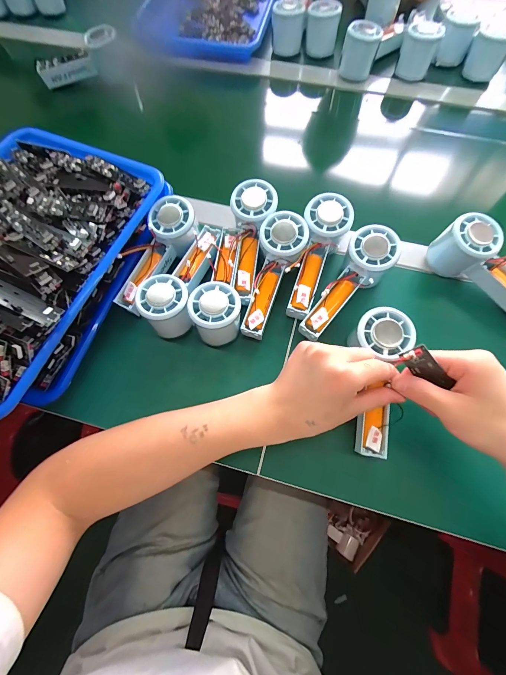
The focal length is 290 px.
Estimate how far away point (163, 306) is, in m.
0.326
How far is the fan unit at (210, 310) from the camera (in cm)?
34.8
